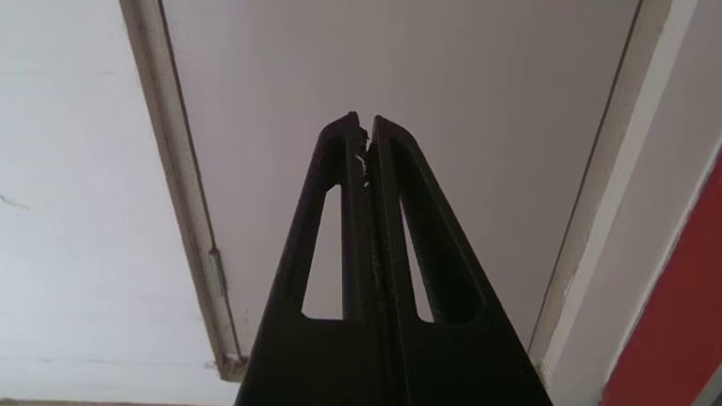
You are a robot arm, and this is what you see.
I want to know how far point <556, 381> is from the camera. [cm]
108

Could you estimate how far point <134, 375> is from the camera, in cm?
110

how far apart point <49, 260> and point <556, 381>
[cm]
85

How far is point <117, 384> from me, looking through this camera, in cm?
112

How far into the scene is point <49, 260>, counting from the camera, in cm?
88

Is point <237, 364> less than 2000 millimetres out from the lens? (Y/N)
Y

